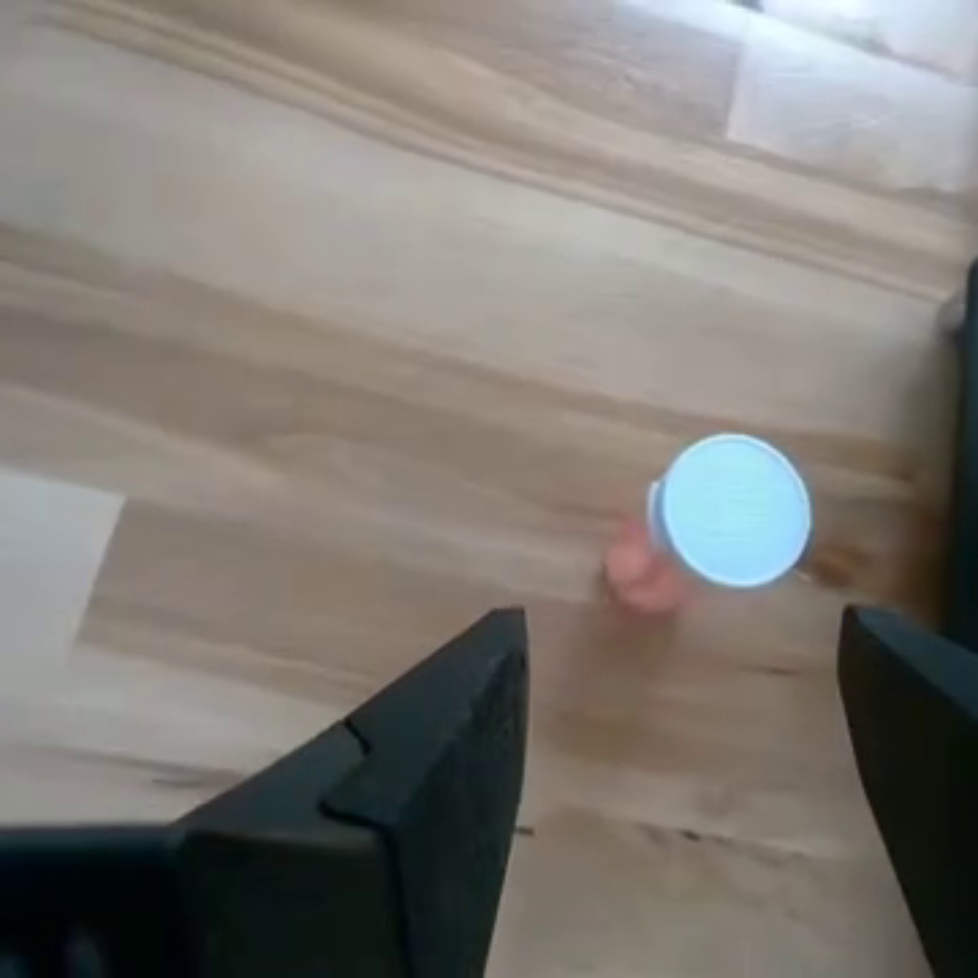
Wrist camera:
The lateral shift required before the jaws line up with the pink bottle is 0.6 cm right.
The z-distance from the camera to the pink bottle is 14.9 cm.
